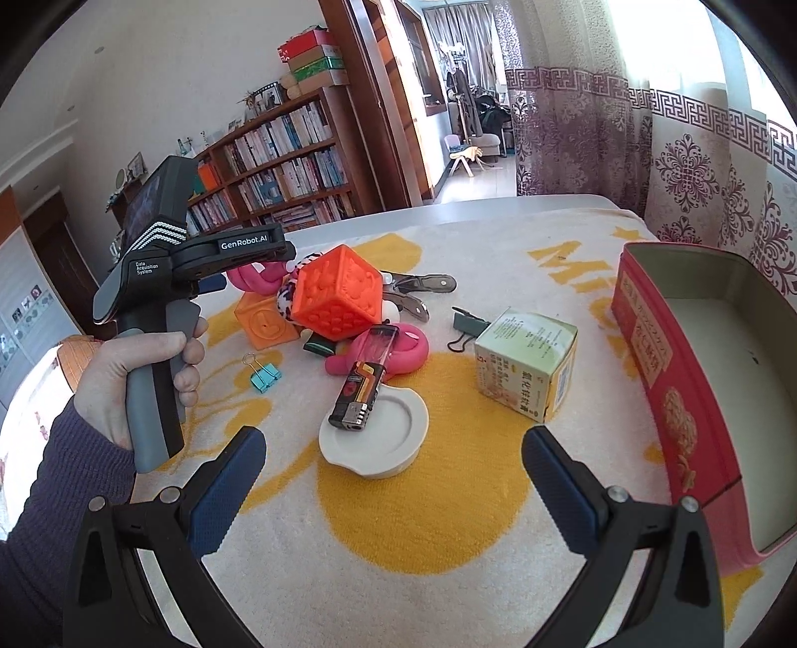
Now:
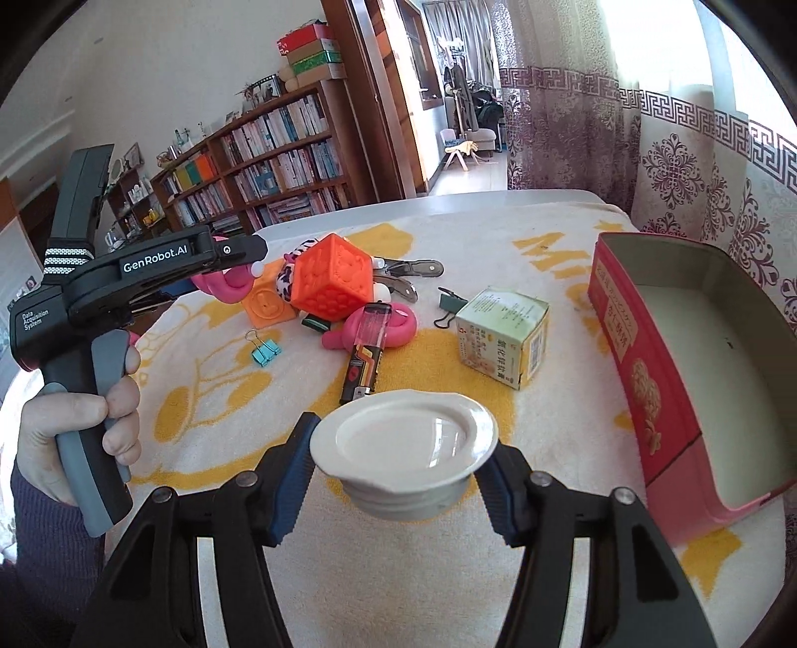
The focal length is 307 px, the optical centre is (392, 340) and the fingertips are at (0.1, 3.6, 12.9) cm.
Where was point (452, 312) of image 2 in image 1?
[467, 333]
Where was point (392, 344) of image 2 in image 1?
[401, 371]
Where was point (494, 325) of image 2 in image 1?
[519, 355]
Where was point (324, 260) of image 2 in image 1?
[330, 272]
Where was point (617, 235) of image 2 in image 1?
[642, 245]
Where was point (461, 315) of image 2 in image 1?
[480, 342]
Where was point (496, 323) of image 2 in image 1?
[520, 352]
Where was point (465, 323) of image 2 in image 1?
[486, 352]
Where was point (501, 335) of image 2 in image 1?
[527, 367]
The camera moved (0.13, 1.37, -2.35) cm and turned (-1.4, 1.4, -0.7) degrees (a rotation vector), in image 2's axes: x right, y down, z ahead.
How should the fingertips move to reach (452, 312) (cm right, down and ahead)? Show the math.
In image 1: (467, 333)
Lens distortion: small
With the camera's turn undone = (467, 333) rotated by (1.4, -1.4, 0.7) degrees = (459, 326)
Disparity in y = 326 - 312 = 14 px
Pixels from centre = 326 - 340 = -14 px
Depth = (focal length * move down - pixels from centre * move ahead) / disparity = (307 * 1.37 - (-14) * (-2.35)) / 14 = (420.59 - 32.9) / 14 = 387.69 / 14 = 27.7 cm
Right of the camera: about 5.6 cm
Down from the camera: about -2.6 cm
Offset = (right, down, depth) - fingertips = (5.6, -2.6, 27.7) - (0.1, 3.6, 12.9) = (5.5, -6.2, 14.8) cm
Would the fingertips close on that exact spot? no
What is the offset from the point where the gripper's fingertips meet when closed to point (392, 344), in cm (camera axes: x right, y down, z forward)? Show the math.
In image 1: (401, 371)
Lens distortion: small
With the camera's turn undone = (401, 371) rotated by (1.4, -1.4, 0.7) degrees = (393, 363)
Disparity in y = 363 - 344 = 19 px
Pixels from centre = 363 - 340 = 23 px
Depth = (focal length * move down - pixels from centre * move ahead) / disparity = (307 * 1.37 - 23 * (-2.35)) / 19 = (420.59 - (-54.05)) / 19 = 474.64 / 19 = 25.0 cm
Right of the camera = (x - centre x) * depth / focal length = (392 - 392) * 25.0 / 307 = 0.0 cm
Down from the camera = (y - centre y) * depth / focal length = (344 - 340) * 25.0 / 307 = 0.3 cm
Offset = (right, down, depth) - fingertips = (0.0, 0.3, 25.0) - (0.1, 3.6, 12.9) = (-0.1, -3.3, 12.1) cm
Would the fingertips close on that exact spot? no
